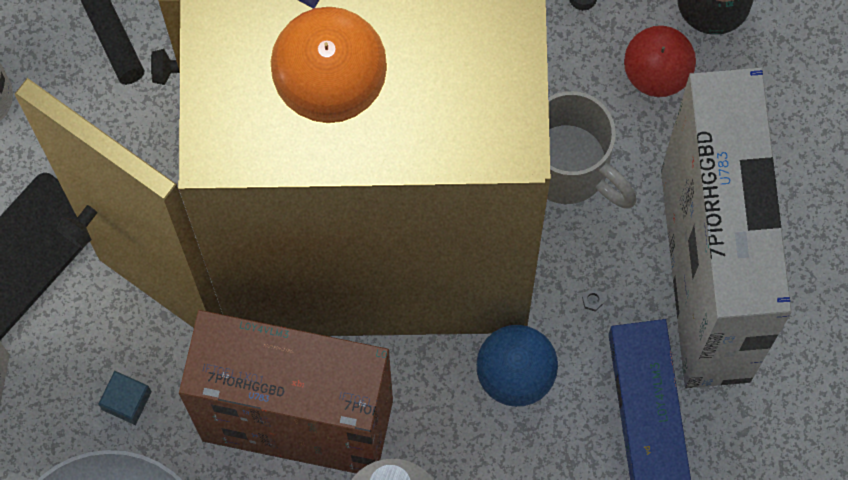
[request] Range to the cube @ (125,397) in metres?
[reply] 2.27
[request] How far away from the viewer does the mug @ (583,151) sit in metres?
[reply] 2.34
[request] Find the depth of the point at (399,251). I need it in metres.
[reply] 2.02
